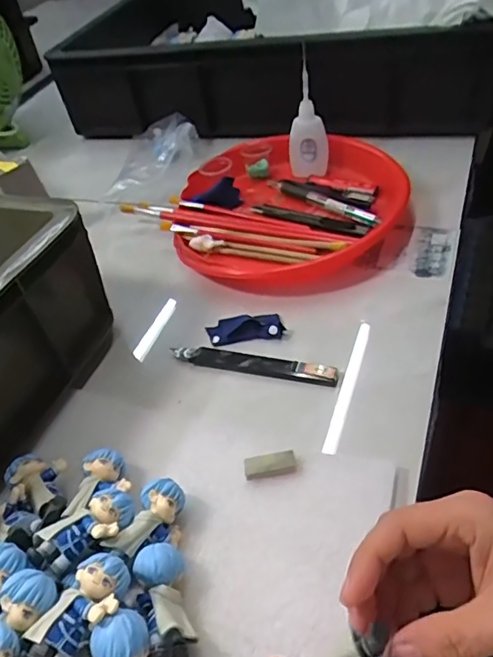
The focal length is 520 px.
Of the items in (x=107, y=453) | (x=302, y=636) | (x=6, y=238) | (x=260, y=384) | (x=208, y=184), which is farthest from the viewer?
(x=208, y=184)

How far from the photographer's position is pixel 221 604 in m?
0.301

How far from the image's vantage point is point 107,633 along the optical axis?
0.832 feet

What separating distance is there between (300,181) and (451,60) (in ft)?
0.703

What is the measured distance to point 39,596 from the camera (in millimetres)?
269

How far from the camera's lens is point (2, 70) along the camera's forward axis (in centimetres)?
74.7

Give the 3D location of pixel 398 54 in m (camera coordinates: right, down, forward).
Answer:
(0.172, -0.309, 0.592)

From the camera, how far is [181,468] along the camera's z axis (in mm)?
366

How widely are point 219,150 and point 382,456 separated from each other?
50.3 centimetres

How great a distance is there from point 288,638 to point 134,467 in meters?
0.154

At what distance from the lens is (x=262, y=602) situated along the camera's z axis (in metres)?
0.299

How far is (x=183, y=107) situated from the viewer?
2.388 feet

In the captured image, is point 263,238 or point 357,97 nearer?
point 263,238

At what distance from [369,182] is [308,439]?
0.333 meters

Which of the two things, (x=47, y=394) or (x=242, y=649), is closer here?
(x=242, y=649)

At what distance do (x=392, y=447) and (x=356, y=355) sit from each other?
0.267ft

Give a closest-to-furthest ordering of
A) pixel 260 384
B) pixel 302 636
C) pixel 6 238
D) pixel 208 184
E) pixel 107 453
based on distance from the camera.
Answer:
pixel 302 636 → pixel 107 453 → pixel 260 384 → pixel 6 238 → pixel 208 184

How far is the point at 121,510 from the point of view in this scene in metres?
0.317

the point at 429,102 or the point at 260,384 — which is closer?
the point at 260,384

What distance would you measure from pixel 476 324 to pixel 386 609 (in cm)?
58.0

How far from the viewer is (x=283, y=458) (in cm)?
35.4

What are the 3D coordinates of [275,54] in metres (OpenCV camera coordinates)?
(0.032, -0.302, 0.577)

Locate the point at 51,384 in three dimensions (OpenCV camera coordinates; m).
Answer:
(-0.161, 0.046, 0.433)
